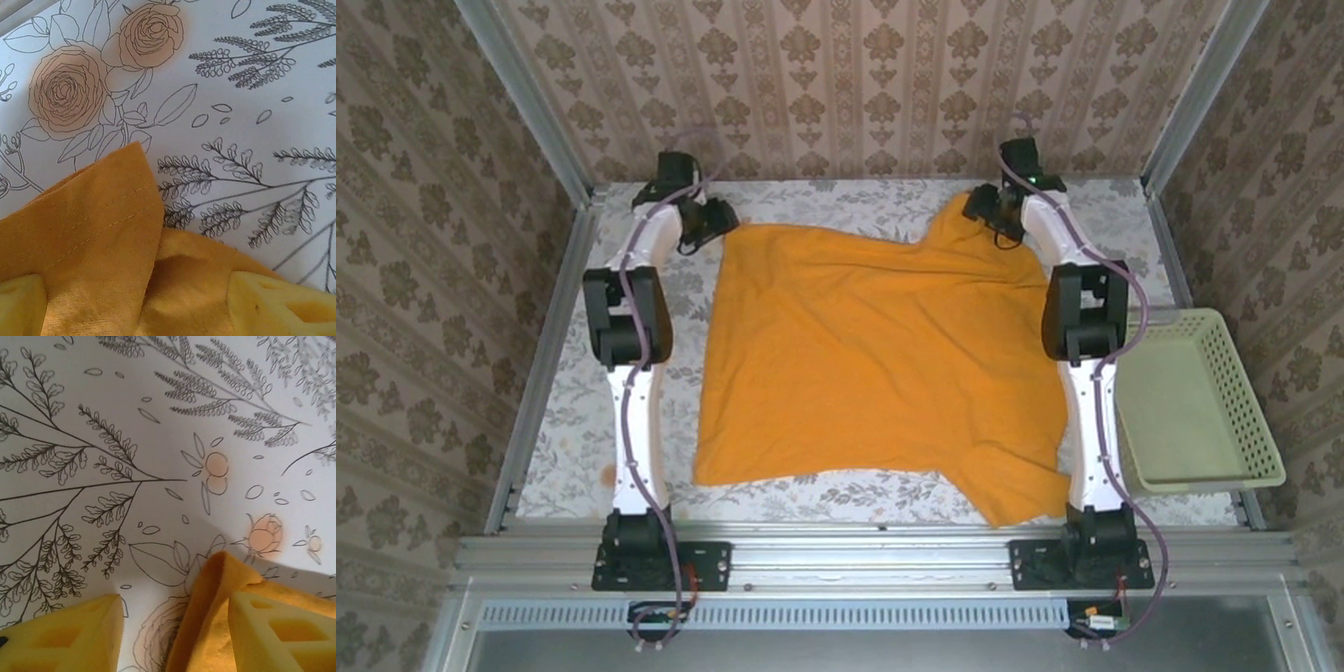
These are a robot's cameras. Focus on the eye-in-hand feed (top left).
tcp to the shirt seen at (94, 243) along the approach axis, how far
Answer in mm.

9

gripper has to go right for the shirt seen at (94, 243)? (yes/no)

no

